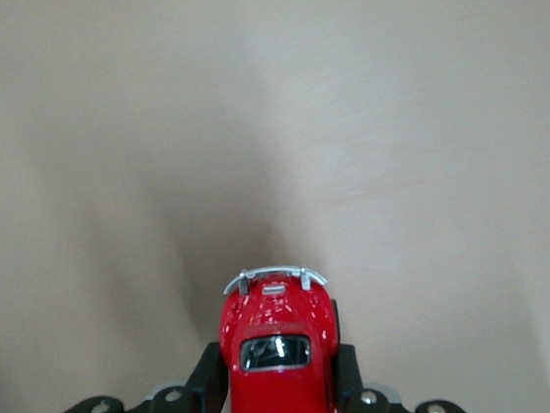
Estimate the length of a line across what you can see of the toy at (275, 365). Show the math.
Real size ≈ 3.7 cm
Edges: (227, 365), (333, 365)
Size in the image = 333 − 227 = 106 px
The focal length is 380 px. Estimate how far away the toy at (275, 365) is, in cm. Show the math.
Depth = focal length × real size / size in the image = 380 × 3.7 / 106 = 13.3 cm
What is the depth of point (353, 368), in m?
0.14
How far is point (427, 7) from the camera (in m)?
0.20
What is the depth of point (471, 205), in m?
0.21
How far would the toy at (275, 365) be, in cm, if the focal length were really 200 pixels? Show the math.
Depth = focal length × real size / size in the image = 200 × 3.7 / 106 = 7.0 cm
